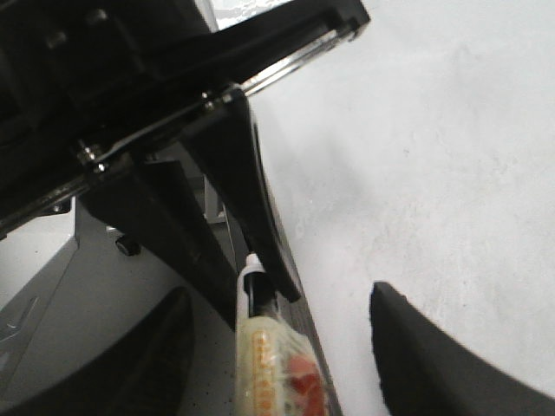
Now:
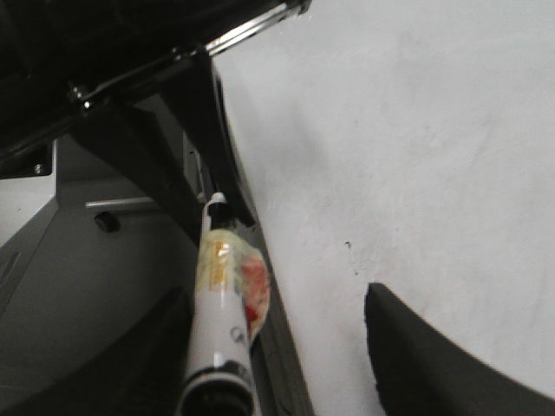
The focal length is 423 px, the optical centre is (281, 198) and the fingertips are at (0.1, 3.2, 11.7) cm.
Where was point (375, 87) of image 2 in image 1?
[427, 111]
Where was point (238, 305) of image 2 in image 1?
out of view
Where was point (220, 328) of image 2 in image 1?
out of view
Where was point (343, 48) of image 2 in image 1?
[387, 66]
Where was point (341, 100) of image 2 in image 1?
[386, 126]
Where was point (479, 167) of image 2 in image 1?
out of view
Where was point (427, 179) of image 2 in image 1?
[500, 221]
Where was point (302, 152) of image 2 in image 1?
[342, 186]
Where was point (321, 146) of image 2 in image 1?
[365, 179]
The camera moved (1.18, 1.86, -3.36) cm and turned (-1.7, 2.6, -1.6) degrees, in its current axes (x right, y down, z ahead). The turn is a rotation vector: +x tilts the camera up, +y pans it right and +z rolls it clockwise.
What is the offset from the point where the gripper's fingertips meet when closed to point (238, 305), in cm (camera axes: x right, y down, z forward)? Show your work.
Match in image 1: out of view, so can't triangulate
Depth by eye ≈ 11.5 cm
Right of the camera = (x − centre x) × depth / focal length = (238 − 281) × 11.5 / 423 = -1.2 cm
Down from the camera = (y − centre y) × depth / focal length = (305 − 198) × 11.5 / 423 = 2.9 cm
Offset = (right, down, depth) − fingertips = (-1.2, 2.9, 11.5) − (0.1, 3.2, 11.7) = (-1.3, -0.3, -0.2) cm
If I closed now, would that point be between the fingertips? yes
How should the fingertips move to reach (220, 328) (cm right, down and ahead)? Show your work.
Match in image 1: out of view, so can't triangulate
Depth by eye ≈ 10.0 cm
Right of the camera = (x − centre x) × depth / focal length = (220 − 281) × 10.0 / 423 = -1.4 cm
Down from the camera = (y − centre y) × depth / focal length = (328 − 198) × 10.0 / 423 = 3.1 cm
Offset = (right, down, depth) − fingertips = (-1.4, 3.1, 10.0) − (0.1, 3.2, 11.7) = (-1.5, -0.1, -1.7) cm
If I closed now, would that point be between the fingertips? yes
